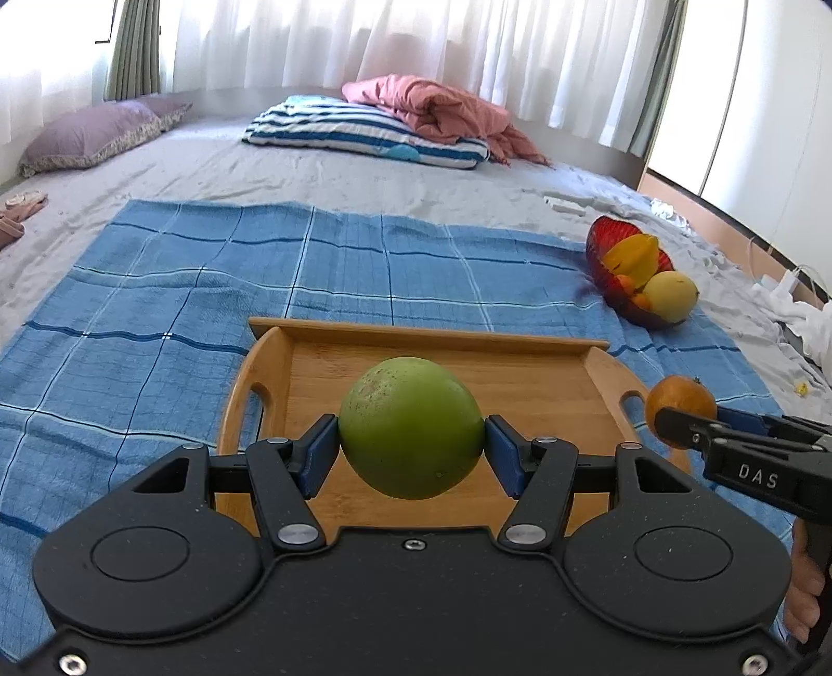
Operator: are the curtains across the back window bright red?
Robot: no, they're white.
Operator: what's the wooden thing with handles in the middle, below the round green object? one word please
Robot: tray
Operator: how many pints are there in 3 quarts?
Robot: there are 6 pints in 3 quarts.
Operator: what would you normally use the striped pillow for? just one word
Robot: sleeping
Operator: Could a parallel gripper set to 8 cm close around the round green fruit at x=411, y=426? Yes or no?
Robot: Yes
